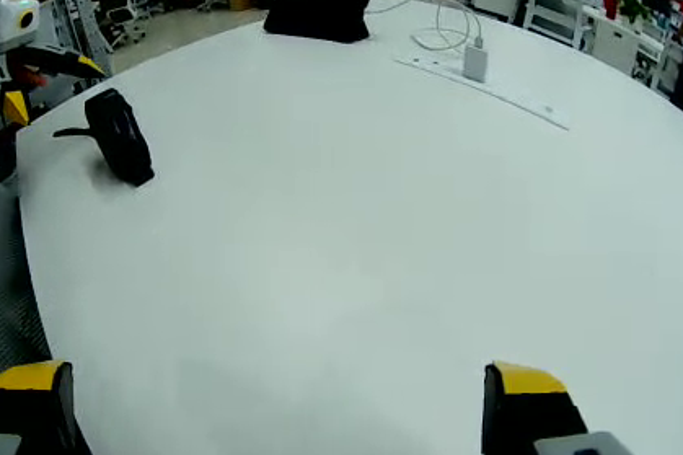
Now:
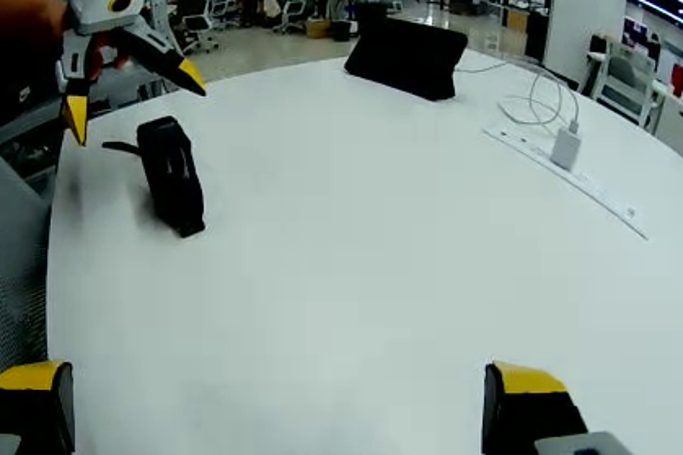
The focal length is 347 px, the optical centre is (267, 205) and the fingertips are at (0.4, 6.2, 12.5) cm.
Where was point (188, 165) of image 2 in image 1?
[132, 125]
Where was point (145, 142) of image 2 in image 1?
[93, 113]
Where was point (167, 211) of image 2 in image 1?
[119, 167]
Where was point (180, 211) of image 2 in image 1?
[131, 166]
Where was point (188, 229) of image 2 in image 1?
[140, 179]
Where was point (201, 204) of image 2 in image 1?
[148, 156]
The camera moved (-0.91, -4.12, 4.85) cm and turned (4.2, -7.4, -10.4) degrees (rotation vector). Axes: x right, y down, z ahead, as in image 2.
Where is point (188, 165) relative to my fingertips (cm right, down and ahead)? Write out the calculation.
Same point in image 1: (132, 125)
Lens distortion: too large to triangulate
Depth by eye ≈ 29.8 cm
Right of the camera ≈ -7.0 cm
Down from the camera ≈ -3.6 cm
Offset = (right, down, depth) − fingertips = (-7.0, -3.6, 29.8) − (0.4, 6.2, 12.5) = (-7.4, -9.8, 17.3) cm
Between the fingers? no
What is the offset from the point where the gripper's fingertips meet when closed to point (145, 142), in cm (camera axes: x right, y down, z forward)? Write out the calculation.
Same point in image 1: (93, 113)
Lens distortion: too large to triangulate
Depth by eye ≈ 29.8 cm
Right of the camera ≈ -11.1 cm
Down from the camera ≈ -5.8 cm
Offset = (right, down, depth) − fingertips = (-11.1, -5.8, 29.8) − (0.4, 6.2, 12.5) = (-11.5, -12.0, 17.3) cm
Between the fingers? no
